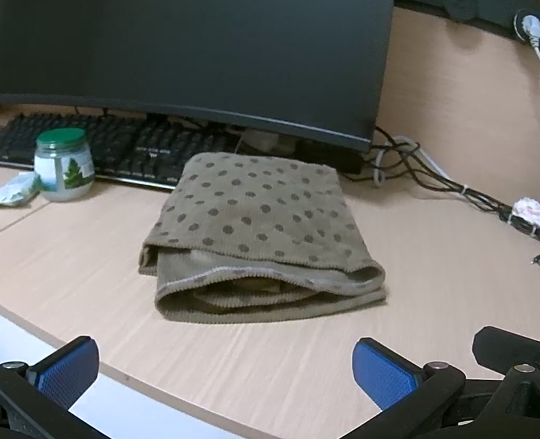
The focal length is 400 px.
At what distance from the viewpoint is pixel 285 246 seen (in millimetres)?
354

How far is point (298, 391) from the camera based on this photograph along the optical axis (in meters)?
0.26

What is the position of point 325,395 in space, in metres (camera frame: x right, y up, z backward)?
(0.041, -0.119, -0.255)

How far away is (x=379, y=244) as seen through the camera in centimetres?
45.5

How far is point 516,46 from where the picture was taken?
52.7 centimetres

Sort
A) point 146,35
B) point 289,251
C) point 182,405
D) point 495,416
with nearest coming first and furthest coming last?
point 495,416 < point 182,405 < point 289,251 < point 146,35

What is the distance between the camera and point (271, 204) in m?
0.39

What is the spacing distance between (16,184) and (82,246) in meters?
0.17

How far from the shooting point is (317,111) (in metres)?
0.48

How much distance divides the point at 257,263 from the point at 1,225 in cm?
30.3

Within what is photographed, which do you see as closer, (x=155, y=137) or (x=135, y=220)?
(x=135, y=220)

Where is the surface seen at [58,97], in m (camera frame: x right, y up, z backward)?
(-0.337, 0.206, -0.570)

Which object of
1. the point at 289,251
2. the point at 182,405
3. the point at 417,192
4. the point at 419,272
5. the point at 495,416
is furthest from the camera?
the point at 417,192

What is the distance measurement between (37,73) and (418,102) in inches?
25.09

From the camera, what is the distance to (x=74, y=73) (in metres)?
0.55

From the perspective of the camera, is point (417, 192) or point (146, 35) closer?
point (146, 35)

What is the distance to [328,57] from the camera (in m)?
0.46

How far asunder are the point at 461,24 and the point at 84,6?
23.17 inches

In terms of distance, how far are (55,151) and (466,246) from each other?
0.53 metres

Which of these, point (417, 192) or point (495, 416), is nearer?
point (495, 416)

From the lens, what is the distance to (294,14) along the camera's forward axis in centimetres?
44.7

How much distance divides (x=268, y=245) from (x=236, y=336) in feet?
0.29

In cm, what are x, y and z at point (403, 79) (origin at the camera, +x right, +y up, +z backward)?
(22.4, 23.0, -60.9)
